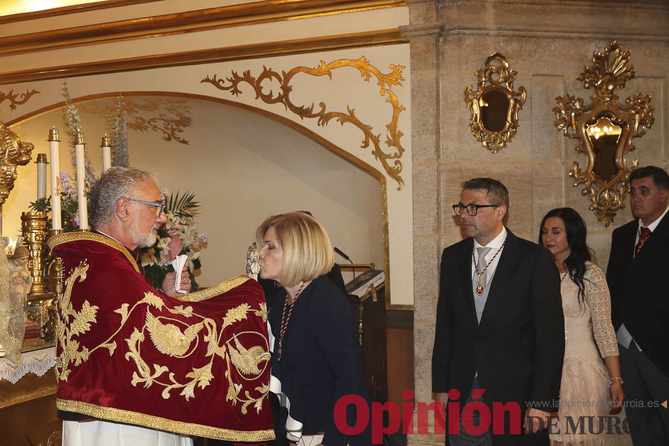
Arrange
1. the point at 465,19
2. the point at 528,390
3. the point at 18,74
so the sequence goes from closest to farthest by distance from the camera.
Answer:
the point at 528,390 → the point at 465,19 → the point at 18,74

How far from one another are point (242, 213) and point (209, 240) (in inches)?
19.9

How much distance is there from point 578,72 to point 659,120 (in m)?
0.73

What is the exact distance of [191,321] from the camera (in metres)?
2.08

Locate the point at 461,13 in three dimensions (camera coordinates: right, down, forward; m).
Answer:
(0.95, -1.57, 4.52)

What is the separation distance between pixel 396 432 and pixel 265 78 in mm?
3146

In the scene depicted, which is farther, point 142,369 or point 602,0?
point 602,0

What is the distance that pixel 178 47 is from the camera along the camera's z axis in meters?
5.30

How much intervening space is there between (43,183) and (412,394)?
307cm

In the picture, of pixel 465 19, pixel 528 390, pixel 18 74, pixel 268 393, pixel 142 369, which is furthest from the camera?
pixel 18 74

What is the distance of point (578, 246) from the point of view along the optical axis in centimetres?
372

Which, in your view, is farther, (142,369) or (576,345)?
(576,345)

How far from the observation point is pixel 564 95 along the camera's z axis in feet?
15.2

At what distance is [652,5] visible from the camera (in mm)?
4645

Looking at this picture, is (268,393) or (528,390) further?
(528,390)

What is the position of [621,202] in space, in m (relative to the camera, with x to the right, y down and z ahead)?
(2.19, -0.16, 4.60)

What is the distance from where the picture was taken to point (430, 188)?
15.2ft

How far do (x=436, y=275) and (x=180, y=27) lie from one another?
3048 millimetres

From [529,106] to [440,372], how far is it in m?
2.34

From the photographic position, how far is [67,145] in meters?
6.68

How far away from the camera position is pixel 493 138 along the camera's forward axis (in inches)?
180

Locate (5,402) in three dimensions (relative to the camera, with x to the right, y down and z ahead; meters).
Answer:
(-1.34, 0.73, 2.46)

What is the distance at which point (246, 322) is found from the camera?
2191 mm
